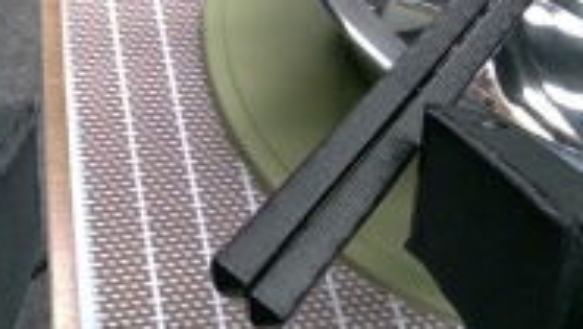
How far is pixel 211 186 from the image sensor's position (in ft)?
0.52

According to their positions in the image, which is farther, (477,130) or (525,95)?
(525,95)

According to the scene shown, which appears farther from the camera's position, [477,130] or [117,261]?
[117,261]

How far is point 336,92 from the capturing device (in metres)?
0.17

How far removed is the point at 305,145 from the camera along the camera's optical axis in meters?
0.16

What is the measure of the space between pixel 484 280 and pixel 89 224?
0.09 m

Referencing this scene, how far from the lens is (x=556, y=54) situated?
189 mm

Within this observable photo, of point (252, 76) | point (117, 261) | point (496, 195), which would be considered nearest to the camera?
point (496, 195)

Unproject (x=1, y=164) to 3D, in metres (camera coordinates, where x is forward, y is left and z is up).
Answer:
(0.076, 0.034, 0.000)

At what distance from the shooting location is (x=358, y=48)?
11.3cm

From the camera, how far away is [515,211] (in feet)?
0.26

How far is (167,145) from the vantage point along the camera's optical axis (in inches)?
6.36

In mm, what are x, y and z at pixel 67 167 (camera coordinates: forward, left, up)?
(159, 54, -1)

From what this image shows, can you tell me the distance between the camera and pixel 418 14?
190mm

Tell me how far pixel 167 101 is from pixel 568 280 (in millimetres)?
113

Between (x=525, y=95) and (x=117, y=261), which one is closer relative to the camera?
(x=117, y=261)

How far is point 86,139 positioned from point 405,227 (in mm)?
76

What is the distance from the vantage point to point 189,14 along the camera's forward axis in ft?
0.60

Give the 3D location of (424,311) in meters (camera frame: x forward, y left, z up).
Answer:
(0.156, -0.027, -0.031)

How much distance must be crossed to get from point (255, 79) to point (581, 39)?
3.53 inches

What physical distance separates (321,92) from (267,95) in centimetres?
1.3

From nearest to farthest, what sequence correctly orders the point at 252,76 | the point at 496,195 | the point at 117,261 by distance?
the point at 496,195
the point at 117,261
the point at 252,76
